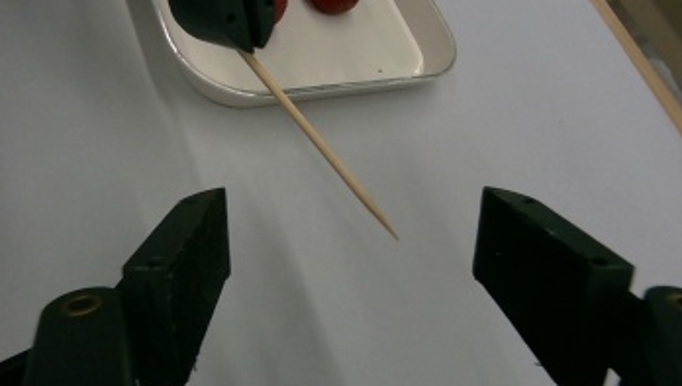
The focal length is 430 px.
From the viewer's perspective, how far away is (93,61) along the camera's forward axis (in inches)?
5.92

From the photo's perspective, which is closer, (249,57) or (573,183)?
(249,57)

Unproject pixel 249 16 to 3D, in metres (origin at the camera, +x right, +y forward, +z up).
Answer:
(-0.024, 0.110, 0.047)

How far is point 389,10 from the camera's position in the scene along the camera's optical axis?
0.790 feet

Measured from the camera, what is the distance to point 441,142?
0.220 m

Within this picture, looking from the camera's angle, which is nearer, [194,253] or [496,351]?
[194,253]

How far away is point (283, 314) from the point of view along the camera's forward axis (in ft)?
0.479

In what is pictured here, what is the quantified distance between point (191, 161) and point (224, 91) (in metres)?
0.029

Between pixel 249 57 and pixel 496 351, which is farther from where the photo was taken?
pixel 496 351

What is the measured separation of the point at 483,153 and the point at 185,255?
0.194m

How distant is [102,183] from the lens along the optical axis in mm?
135

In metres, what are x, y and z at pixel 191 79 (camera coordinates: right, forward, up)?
(-0.056, 0.155, 0.043)

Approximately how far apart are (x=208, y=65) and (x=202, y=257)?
0.387 ft

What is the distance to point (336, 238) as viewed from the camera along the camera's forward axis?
0.169 m

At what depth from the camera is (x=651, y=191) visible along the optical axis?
295 mm

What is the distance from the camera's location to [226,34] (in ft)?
0.340

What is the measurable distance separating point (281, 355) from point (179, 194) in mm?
65
